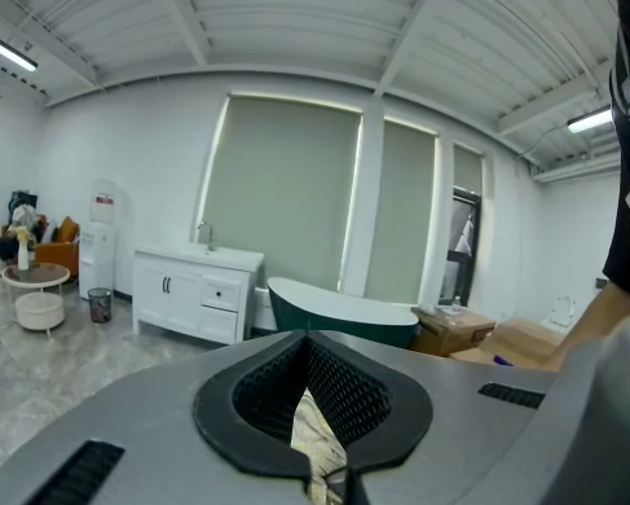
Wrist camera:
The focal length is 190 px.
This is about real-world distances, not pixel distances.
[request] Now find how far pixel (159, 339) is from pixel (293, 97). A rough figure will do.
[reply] 9 feet
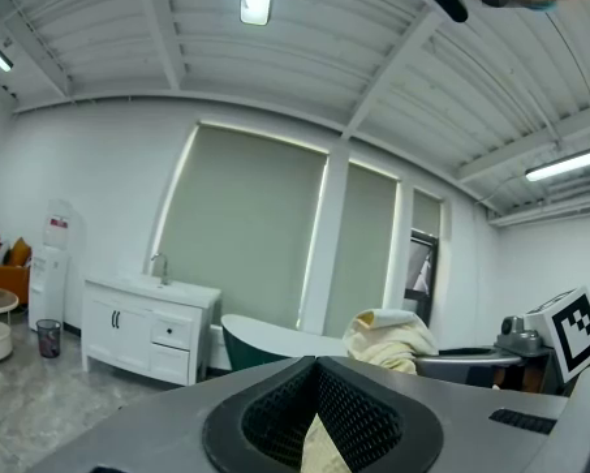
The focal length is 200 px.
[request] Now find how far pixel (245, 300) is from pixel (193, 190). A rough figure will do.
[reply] 4 feet
